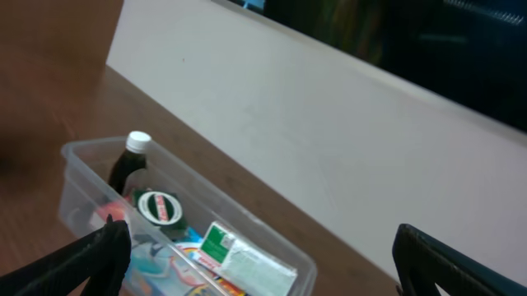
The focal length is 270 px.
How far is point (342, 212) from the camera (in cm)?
61.7
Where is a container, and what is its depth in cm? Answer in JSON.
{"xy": [90, 155], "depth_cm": 33.6}
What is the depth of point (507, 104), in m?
0.498
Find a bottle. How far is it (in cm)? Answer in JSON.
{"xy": [130, 163], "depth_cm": 36.6}
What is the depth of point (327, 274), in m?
0.481
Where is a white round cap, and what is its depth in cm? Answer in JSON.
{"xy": [137, 140], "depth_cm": 35.8}
